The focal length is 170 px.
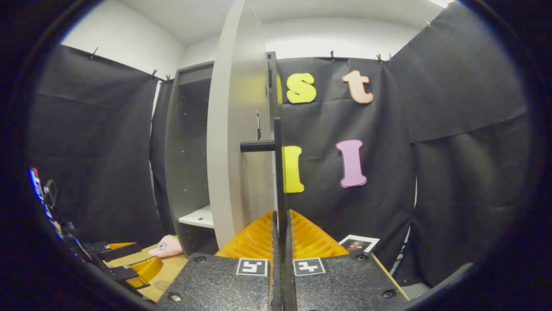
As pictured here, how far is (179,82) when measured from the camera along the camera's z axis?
1.677ft

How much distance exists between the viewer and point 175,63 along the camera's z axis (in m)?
1.26

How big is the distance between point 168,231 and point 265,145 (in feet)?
4.21

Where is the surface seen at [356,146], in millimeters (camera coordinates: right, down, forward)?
(455, -51, 879)

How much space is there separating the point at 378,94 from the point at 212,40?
67.94 inches

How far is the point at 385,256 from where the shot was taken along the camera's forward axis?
0.79m

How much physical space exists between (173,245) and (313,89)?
131.9 centimetres

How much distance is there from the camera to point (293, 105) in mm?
982

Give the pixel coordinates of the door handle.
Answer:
(278, 163)

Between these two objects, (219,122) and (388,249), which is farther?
(388,249)

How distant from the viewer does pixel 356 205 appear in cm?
85.9

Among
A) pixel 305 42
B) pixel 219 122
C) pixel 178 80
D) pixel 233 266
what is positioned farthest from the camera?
pixel 305 42

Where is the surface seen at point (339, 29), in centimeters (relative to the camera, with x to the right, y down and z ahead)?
(55.1, -121.6, 98.5)

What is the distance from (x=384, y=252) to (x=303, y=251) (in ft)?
4.06

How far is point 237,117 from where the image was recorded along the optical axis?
12.6 centimetres

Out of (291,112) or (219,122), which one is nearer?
(219,122)

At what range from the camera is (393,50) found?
32.86 inches

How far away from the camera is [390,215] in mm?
798
